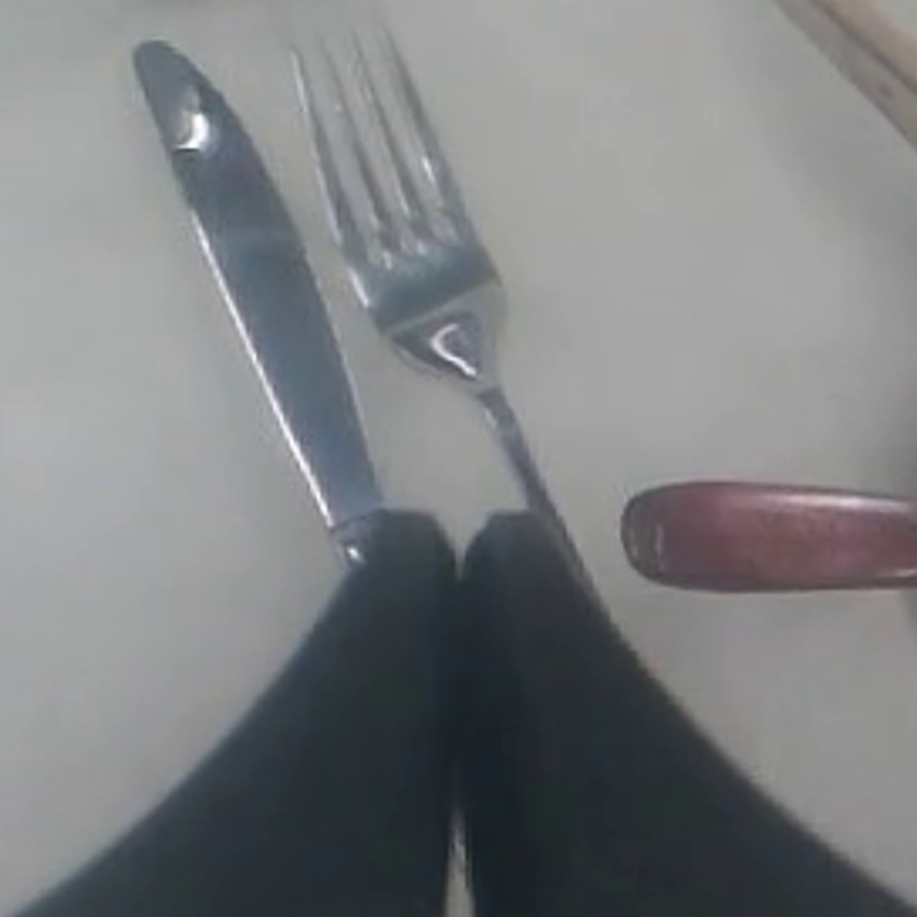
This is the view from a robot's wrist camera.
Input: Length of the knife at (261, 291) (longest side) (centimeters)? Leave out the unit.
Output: 10.1
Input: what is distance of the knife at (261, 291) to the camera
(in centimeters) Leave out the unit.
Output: 31.6
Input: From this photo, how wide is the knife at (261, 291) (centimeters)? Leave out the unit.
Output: 1.7
